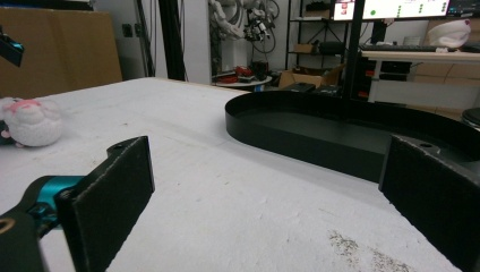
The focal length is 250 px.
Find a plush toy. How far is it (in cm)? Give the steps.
Location: (28, 116)
Edges: (31, 100), (31, 145)
Span in pixels = 145 − 100 = 45 px
Actual span ≈ 5.4 cm
Distance from the camera = focal length × actual span / span in pixels = 250 × 5.4 / 45 = 30.0 cm
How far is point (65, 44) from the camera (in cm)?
162.2
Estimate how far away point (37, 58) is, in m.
1.550
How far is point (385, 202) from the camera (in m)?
0.199
